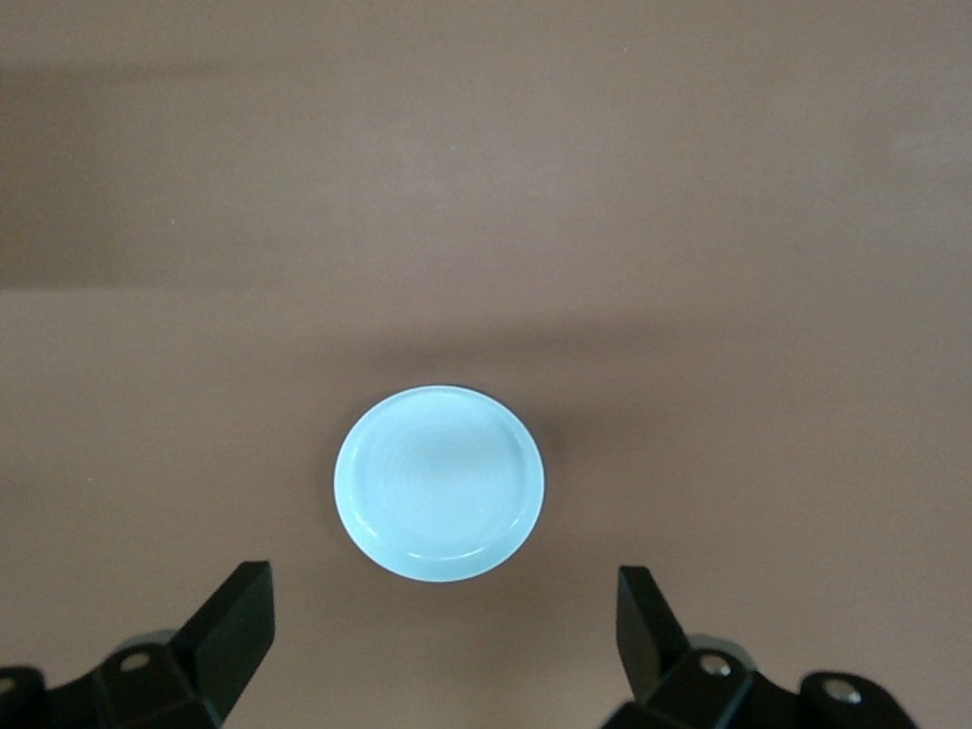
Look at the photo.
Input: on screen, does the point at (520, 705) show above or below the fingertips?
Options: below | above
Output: below
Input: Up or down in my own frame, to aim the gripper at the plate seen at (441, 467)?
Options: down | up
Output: down
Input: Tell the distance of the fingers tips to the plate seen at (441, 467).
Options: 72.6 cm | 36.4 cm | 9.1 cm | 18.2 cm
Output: 36.4 cm
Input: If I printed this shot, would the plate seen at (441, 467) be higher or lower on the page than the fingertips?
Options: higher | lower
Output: higher
